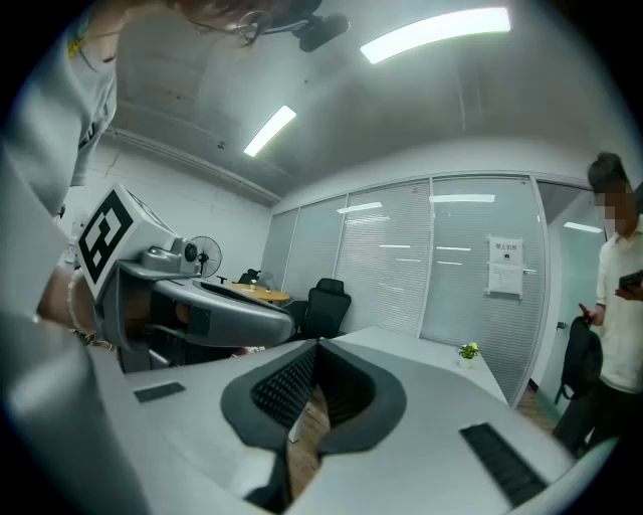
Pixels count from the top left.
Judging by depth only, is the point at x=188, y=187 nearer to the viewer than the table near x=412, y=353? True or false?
False.
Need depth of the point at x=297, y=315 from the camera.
5.5 feet.
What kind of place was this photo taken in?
It was taken in an office-like room with light-coloured desks and a partition of glass panels with blinds.
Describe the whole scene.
Dark gripper jaws reach over a pale desk in the foreground, and someone close to the camera on the left is beside a second device with a black and white marker. Behind them are a black office chair, a round yellowish table, a fan and a small potted plant. A person in a light top stands on the right near a doorway, and long ceiling lights shine overhead.
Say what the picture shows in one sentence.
A fisheye view shows a dark gripper over a light desk, with a device bearing a black and white marker on the left and a person standing on the right.
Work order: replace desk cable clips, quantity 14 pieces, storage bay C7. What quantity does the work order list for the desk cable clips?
14 pieces
